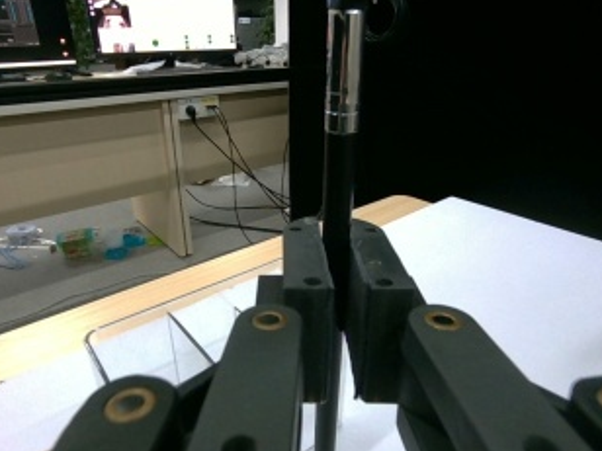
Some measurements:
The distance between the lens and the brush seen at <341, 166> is 0.09 m.
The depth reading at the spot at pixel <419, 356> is 0.07 m.
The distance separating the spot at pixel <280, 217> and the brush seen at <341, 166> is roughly 1.99 m.
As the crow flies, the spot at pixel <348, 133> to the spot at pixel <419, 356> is 0.05 m.
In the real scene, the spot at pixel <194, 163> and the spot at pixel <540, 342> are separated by 1.51 m, point to point.
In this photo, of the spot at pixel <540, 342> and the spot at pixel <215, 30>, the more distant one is the spot at pixel <215, 30>.
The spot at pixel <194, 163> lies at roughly 1.69 m from the camera.
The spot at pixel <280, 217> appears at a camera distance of 2.08 m.
